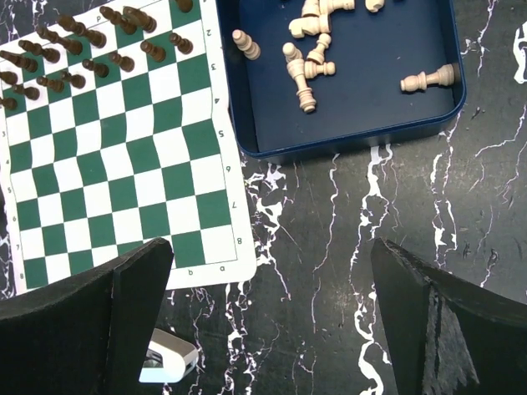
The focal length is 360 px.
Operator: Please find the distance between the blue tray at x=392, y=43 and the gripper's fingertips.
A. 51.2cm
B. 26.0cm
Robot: B
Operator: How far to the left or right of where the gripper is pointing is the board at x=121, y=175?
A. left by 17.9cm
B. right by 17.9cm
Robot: A
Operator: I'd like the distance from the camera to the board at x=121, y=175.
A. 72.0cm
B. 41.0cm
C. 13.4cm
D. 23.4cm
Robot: B
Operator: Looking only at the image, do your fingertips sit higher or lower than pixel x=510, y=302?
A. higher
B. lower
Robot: A
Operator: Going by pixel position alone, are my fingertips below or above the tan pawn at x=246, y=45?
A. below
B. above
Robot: A
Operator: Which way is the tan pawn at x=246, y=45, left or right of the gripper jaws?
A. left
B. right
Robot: A
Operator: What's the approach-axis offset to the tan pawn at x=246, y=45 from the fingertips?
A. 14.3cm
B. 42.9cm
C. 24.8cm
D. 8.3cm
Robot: C
